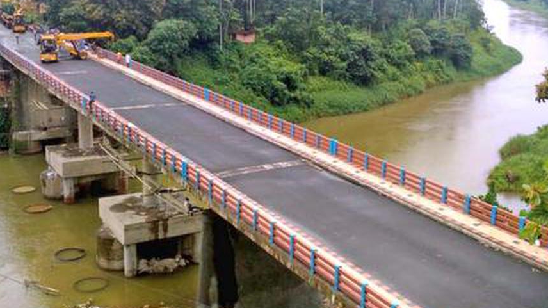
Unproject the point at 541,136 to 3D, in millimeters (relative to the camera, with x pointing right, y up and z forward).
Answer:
(18365, 1224, 46646)

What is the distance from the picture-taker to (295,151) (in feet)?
80.2

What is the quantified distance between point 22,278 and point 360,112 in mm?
38583

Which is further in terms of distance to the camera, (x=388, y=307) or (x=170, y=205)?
(x=170, y=205)

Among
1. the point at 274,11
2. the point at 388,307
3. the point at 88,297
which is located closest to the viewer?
the point at 388,307

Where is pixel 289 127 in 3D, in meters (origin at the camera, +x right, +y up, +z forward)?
(0.60, 1.01, 26.37)

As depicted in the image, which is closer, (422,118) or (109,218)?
(109,218)

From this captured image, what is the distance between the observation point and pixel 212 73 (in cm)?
5651

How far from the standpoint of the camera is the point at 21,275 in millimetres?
26875

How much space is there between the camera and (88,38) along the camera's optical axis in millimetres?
43602

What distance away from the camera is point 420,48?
2962 inches

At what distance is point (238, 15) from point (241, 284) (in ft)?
144

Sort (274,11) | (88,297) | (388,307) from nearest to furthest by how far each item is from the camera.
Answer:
(388,307) < (88,297) < (274,11)

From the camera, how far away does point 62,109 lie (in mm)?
43637

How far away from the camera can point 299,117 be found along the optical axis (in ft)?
184

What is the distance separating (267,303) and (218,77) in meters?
36.8

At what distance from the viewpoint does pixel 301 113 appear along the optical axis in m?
56.4

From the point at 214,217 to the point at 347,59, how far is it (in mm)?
44703

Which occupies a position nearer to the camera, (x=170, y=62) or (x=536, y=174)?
(x=536, y=174)

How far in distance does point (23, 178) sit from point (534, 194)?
37.2m

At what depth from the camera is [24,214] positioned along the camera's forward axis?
111 feet

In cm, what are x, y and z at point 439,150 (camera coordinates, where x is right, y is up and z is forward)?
(1107, 25, 4568)

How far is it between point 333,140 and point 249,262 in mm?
5288
